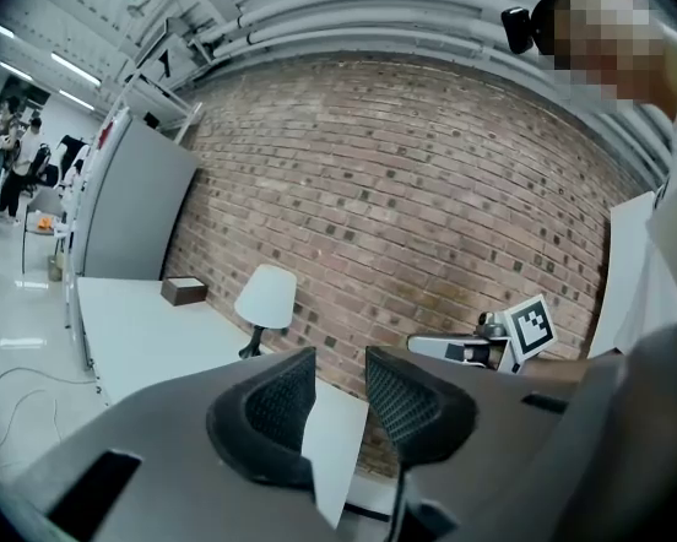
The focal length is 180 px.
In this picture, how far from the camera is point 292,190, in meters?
0.775 m

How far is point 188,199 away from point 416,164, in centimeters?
137.2 cm

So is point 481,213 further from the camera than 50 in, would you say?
nope

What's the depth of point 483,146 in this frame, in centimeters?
56.3 cm

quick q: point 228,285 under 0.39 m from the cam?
nope

